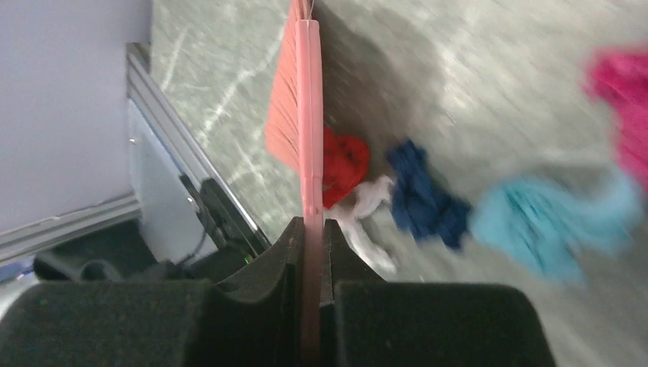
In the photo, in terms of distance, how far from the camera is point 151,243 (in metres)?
0.58

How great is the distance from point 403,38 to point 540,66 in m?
0.06

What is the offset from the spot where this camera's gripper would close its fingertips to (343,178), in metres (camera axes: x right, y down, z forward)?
(0.013, -0.021, 0.037)

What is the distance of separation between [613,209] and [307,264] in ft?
0.33

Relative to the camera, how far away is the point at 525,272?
0.505 feet

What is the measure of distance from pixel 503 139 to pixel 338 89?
0.10 meters

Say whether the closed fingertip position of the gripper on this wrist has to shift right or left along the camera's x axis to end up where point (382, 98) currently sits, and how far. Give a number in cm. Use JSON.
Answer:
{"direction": "right", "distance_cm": 3.4}

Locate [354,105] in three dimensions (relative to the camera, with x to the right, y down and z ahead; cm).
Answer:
(1.4, -4.4, 19.2)

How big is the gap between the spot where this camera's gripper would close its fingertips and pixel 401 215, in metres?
0.05

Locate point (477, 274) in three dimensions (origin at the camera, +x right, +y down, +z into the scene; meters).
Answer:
(0.076, 0.048, 0.171)

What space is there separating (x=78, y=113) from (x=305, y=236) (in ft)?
1.40

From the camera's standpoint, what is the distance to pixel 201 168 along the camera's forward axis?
0.35 meters

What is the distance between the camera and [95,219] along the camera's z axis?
1.740ft

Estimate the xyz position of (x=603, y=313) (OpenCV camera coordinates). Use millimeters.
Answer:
(114, 55, 137)

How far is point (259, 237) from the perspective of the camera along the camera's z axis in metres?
0.32

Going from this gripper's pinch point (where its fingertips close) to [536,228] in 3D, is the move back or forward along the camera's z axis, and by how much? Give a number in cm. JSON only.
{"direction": "back", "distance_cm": 2.0}

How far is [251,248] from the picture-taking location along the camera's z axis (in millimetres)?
316

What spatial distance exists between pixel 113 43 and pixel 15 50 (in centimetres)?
8.5

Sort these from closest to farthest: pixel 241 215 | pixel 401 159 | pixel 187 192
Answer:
pixel 401 159, pixel 241 215, pixel 187 192

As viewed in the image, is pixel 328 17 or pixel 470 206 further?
pixel 328 17

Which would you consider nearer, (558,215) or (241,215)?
(558,215)

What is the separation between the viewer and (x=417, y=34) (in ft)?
0.50

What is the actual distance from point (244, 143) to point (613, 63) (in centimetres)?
24.6

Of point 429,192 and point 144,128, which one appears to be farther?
point 144,128

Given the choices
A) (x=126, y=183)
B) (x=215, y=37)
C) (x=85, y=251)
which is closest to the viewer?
(x=215, y=37)

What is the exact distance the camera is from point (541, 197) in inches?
4.92

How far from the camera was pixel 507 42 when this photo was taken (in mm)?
130
